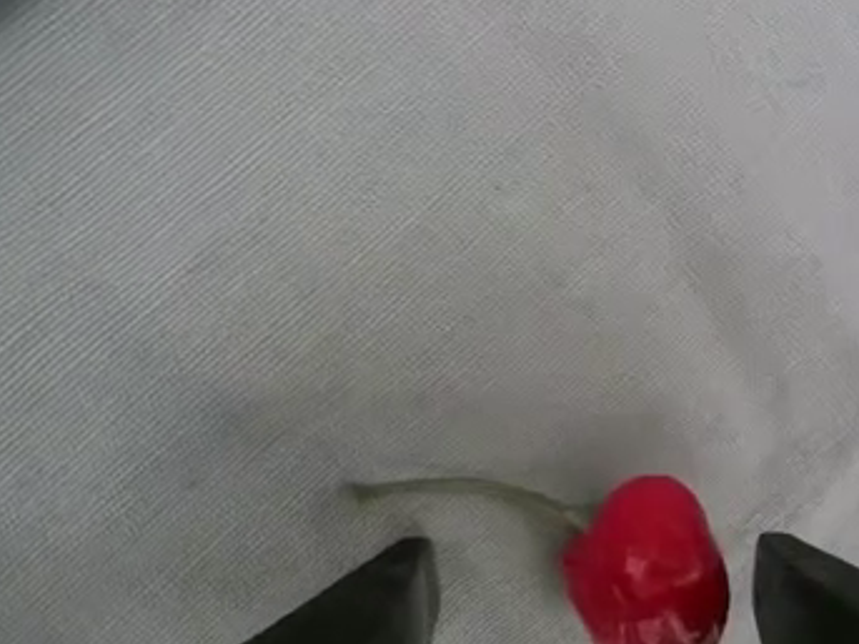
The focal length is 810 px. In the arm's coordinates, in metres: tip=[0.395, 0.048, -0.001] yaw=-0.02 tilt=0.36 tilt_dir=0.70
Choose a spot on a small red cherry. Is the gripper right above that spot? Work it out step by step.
Small red cherry: at (647, 570)
Going straight down, the gripper lands at: (586, 573)
Gap right in the picture ≈ 0.002 m
Gap up in the picture ≈ 0.005 m
Picture right, in the arm's axes = (cos(yaw), sin(yaw)) = (cos(-0.02), sin(-0.02)) = (1.000, -0.020)
Picture up, in the arm's axes = (-sin(yaw), cos(yaw)) = (0.020, 1.000)
Move = gap right × picture right + gap up × picture up = 0.002 × (1.000, -0.020) + 0.005 × (0.020, 1.000) = (0.002, 0.005) m
New position = tip + move = (0.395, 0.048) + (0.002, 0.005) = (0.397, 0.053) m
Length of the move = √(0.002² + 0.005²) = 0.005 m
Lined up (within 0.02 m)? 0.005 < 0.02, so yes
